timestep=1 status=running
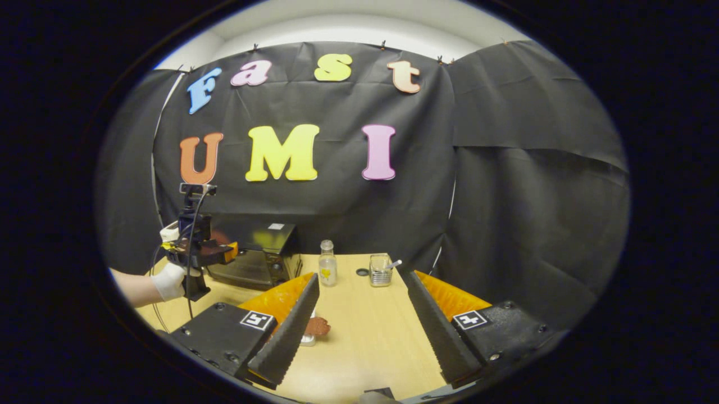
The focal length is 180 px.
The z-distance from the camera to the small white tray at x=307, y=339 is 30 cm.
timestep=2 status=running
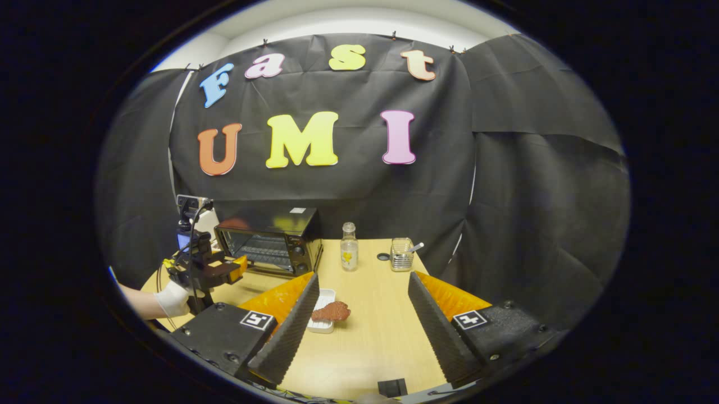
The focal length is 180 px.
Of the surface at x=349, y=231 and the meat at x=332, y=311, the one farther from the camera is the surface at x=349, y=231.
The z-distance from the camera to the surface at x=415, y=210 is 84 cm.
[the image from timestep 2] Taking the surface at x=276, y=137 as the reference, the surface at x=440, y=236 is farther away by 16 cm.
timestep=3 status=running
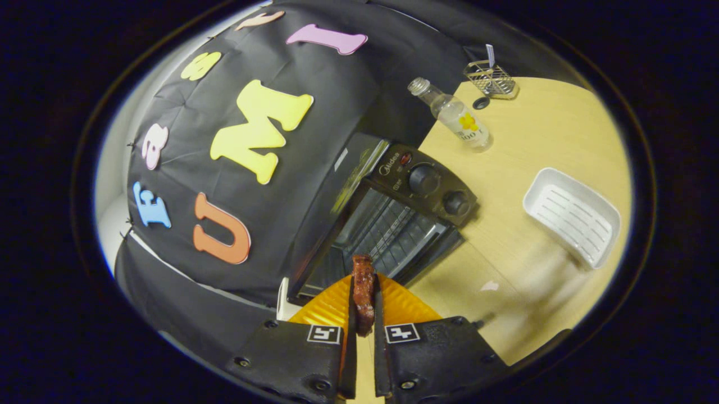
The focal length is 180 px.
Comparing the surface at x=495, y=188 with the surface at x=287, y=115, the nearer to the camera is the surface at x=495, y=188.
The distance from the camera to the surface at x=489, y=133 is 25 cm.
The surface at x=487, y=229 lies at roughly 21 cm from the camera.
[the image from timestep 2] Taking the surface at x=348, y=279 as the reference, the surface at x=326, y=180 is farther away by 28 cm.
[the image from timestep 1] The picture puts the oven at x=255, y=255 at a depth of 42 cm.
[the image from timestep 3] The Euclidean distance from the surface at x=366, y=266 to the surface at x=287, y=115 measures 54 cm.
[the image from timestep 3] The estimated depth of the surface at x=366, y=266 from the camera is 12 cm.
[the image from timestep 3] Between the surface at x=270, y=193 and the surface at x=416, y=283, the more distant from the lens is the surface at x=270, y=193.
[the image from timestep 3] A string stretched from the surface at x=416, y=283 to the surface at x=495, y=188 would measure 23 cm.
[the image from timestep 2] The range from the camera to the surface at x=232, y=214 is 77 cm.
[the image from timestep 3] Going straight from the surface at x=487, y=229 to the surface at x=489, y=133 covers 21 cm.
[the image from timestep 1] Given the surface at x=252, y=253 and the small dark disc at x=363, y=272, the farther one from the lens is the small dark disc at x=363, y=272.
